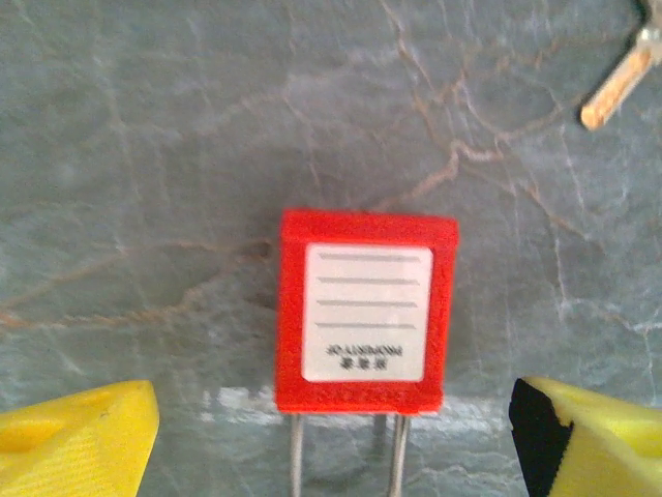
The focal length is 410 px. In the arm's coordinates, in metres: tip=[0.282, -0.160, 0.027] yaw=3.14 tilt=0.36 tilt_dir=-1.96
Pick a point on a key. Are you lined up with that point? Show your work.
Key: at (644, 56)
Where the gripper would land: (331, 400)
Error right in the image ≈ 0.085 m
Error up in the image ≈ 0.081 m
Image right, in the arm's axes = (cos(yaw), sin(yaw)) = (cos(3.14), sin(3.14)) = (-1.000, 0.002)
Image up, in the arm's axes = (-sin(yaw), cos(yaw)) = (-0.002, -1.000)
Move = error right · image right + error up · image up = 0.085 · (-1.000, 0.002) + 0.081 · (-0.002, -1.000) = (-0.085, -0.081) m
Target = tip + move = (0.282, -0.160) + (-0.085, -0.081) = (0.197, -0.241) m
Distance to move = √((-0.085)² + (-0.081)²) = 0.117 m
Lined up (within 0.02 m)? 0.117 ≥ 0.02, so no
